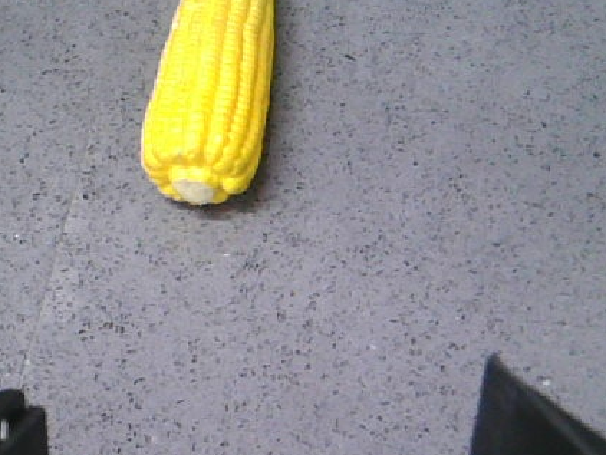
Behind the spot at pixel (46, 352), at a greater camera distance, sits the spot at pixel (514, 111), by 9 cm.
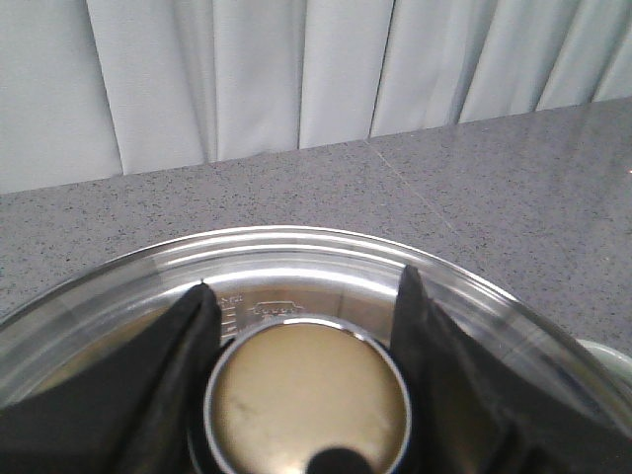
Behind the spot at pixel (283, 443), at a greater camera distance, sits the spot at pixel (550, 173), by 47 cm.
